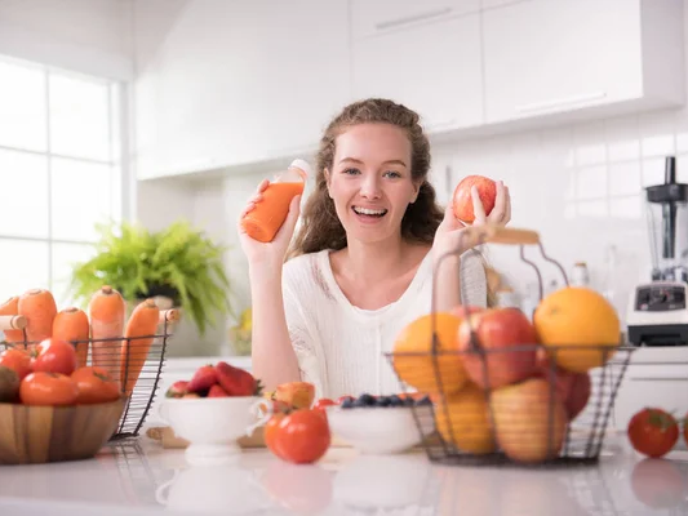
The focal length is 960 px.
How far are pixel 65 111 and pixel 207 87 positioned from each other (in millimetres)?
716

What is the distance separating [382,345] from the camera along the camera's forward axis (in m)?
2.26

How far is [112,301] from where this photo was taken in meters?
1.48

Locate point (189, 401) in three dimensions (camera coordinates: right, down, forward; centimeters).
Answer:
(-20, 18, 122)

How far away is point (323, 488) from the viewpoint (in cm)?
98

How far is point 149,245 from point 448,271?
2.62m

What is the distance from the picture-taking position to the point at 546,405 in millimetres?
988

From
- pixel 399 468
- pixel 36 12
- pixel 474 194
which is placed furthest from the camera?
pixel 36 12

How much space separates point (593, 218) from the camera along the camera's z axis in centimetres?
373

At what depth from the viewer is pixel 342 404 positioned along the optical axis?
1.20m

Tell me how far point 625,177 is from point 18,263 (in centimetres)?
266

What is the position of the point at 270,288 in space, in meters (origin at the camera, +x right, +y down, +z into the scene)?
(-0.16, 0.07, 2.13)

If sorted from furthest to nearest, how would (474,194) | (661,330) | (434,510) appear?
(661,330)
(474,194)
(434,510)

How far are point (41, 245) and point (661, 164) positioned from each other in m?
2.75

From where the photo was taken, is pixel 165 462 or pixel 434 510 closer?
pixel 434 510

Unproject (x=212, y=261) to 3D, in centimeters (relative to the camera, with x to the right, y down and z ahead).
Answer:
(-65, 2, 470)

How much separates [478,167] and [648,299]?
1117 millimetres

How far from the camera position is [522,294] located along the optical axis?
3.85m

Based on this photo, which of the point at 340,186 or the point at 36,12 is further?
the point at 36,12

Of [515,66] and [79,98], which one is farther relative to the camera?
[79,98]

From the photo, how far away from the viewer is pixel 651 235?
3500 mm

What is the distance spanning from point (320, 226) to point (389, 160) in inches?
14.6

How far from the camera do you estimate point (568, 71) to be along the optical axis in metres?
3.40
